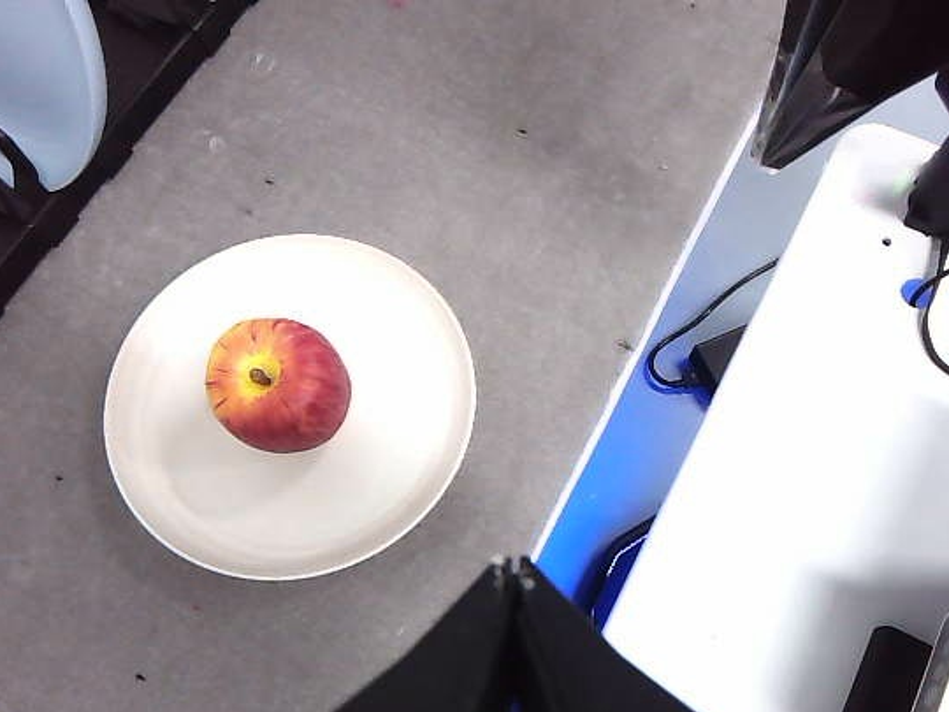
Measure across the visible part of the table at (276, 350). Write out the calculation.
Physical span: about 34.7 cm
Edge pixels: (93, 202), (524, 549)
Apparent span = sqrt((524 - 93)^2 + (549 - 202)^2) = 553 px
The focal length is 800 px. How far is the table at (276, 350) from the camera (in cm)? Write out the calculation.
Distance from the camera = focal length * physical span / apparent span = 800 * 34.7 / 553 = 50.2 cm
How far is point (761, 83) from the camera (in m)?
0.533
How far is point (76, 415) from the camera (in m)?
0.462
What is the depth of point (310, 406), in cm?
40.8
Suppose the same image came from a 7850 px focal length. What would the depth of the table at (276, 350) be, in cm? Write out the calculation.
Distance from the camera = focal length * physical span / apparent span = 7850 * 34.7 / 553 = 492.6 cm
